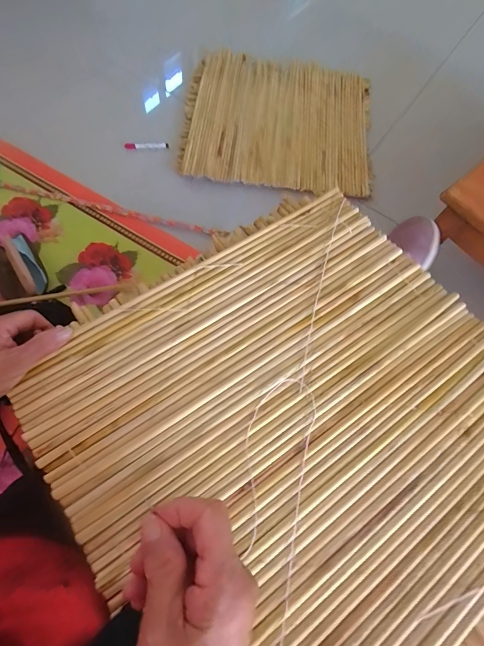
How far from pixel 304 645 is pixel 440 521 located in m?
0.151

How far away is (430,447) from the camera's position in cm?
33.9

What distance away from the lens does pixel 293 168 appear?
896 mm

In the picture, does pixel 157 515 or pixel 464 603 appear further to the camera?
pixel 464 603

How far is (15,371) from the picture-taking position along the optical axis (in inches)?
13.73

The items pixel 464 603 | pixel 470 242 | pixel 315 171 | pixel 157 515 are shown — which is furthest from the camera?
pixel 315 171

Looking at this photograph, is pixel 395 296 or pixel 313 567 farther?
pixel 395 296

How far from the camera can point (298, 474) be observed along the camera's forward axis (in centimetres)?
32.6

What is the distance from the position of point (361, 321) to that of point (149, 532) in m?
0.297

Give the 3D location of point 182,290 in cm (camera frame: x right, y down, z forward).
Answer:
(-6.9, -3.8, 41.6)

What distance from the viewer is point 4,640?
9.88 inches

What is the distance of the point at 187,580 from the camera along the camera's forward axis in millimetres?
207

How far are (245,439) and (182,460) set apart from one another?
0.062m

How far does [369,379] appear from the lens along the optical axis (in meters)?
0.370

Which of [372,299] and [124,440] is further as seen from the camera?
[372,299]

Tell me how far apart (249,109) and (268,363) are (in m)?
0.889

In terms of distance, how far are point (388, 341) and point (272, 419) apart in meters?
0.156

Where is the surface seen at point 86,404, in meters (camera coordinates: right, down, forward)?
(-0.155, 0.082, 0.354)

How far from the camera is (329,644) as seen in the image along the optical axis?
26.8cm

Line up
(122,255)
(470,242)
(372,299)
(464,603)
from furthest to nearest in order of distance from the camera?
(122,255)
(470,242)
(372,299)
(464,603)

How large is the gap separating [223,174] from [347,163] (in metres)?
0.329

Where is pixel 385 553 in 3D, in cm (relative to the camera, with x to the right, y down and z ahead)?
(12.0, 19.4, 29.8)

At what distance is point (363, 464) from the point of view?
332 mm
